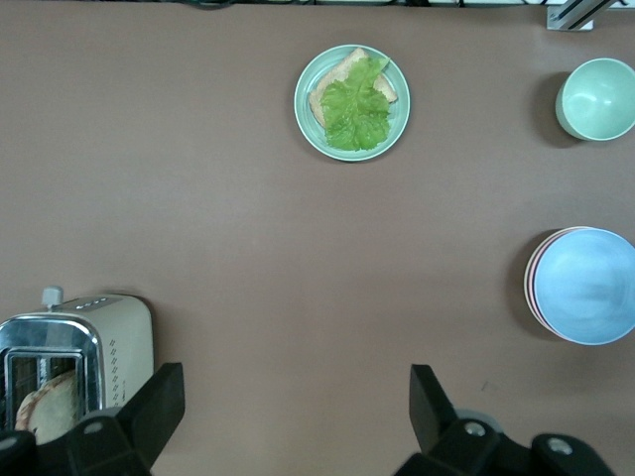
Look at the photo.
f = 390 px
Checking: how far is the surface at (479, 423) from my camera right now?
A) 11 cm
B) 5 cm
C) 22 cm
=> A) 11 cm
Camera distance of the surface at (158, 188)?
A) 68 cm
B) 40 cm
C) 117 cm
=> A) 68 cm
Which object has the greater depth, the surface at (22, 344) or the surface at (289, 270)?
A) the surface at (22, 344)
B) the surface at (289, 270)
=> B) the surface at (289, 270)
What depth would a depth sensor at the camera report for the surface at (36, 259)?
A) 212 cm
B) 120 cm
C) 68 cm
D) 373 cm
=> C) 68 cm
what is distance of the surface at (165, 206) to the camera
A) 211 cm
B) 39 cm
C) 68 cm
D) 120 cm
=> C) 68 cm
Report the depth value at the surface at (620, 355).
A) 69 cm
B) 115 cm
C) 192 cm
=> A) 69 cm
